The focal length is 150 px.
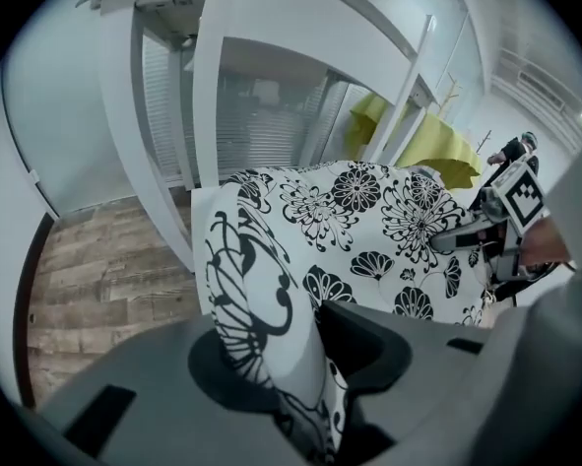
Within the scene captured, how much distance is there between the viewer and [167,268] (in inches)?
19.91

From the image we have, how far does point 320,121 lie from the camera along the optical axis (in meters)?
0.76

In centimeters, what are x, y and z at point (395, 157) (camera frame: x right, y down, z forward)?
(40.0, -29.2, 45.7)

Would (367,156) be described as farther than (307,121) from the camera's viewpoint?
No

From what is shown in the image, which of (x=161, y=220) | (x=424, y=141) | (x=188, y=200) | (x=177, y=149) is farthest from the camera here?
(x=188, y=200)

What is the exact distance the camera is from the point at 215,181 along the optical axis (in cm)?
20.1

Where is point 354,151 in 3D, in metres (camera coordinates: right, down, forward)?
(0.503, -0.660, 1.041)

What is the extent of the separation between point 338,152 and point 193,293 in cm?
132.1

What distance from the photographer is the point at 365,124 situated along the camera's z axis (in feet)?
2.37

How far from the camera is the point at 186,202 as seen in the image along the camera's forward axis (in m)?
0.73

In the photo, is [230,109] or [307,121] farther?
[307,121]

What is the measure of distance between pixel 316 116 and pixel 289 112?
0.570 ft

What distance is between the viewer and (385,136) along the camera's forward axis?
0.26 m

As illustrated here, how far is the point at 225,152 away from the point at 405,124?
2.941ft

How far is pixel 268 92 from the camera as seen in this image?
58.2 centimetres

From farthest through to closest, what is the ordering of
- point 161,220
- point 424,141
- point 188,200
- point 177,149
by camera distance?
point 188,200
point 177,149
point 424,141
point 161,220

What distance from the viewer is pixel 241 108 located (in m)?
0.61

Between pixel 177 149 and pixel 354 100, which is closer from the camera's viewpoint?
pixel 177 149

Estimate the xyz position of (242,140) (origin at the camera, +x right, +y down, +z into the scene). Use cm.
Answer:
(-28.6, -53.7, 76.1)

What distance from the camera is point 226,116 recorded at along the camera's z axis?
616mm

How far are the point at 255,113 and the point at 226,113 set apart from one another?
15.2 cm

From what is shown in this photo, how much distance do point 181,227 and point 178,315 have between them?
0.34 meters

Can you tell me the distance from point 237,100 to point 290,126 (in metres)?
0.34
